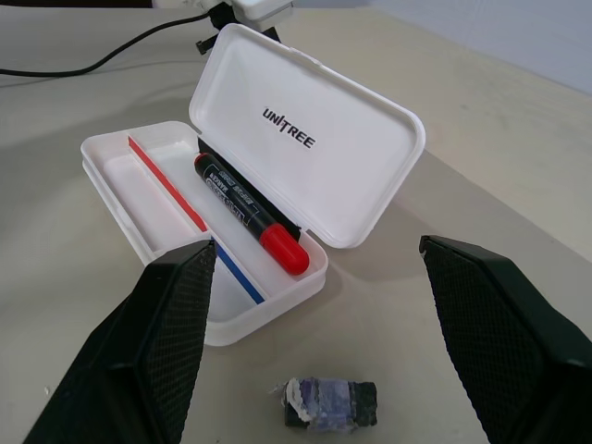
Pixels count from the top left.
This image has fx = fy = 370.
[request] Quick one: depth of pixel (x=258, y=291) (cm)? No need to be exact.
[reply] 18
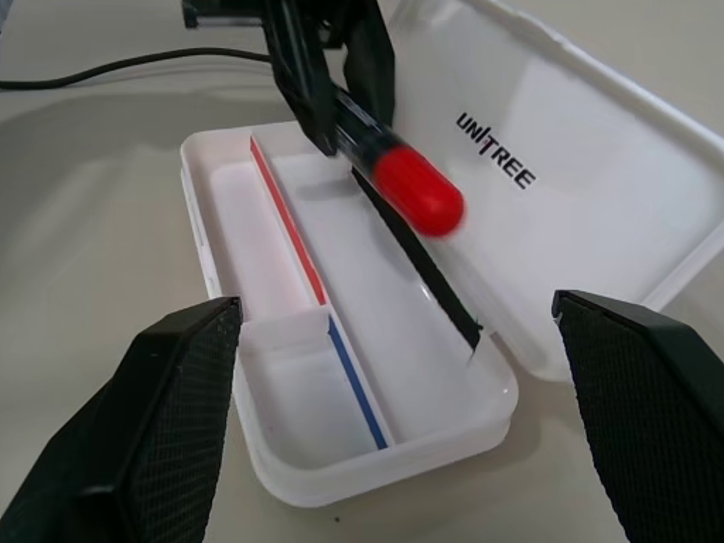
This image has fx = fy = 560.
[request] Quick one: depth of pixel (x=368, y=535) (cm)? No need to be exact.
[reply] 14
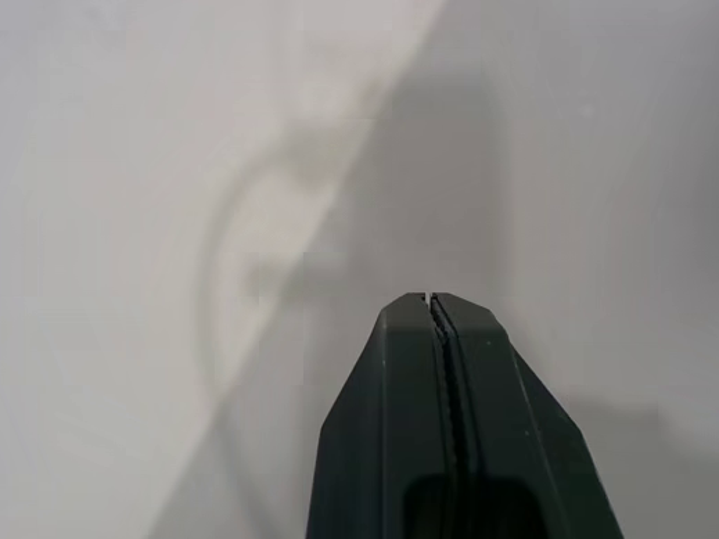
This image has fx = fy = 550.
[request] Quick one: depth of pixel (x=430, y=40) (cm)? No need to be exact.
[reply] 20
